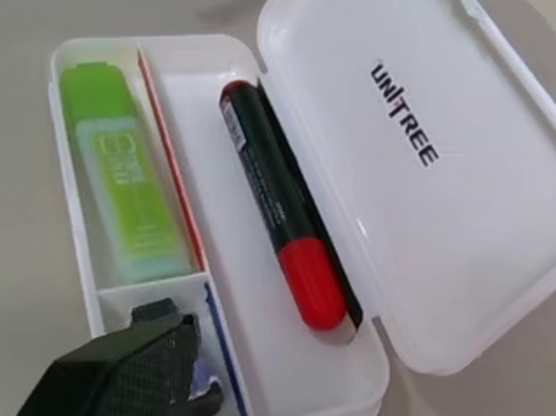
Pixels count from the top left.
If the image were flipped top to bottom before planning, on which side, right or left, would the lid appear?
(1) left (2) right
2
If one arm comes in from the left edge of the photo and another from the right, which arm is farther from the lid, right or left?
(1) right (2) left
2
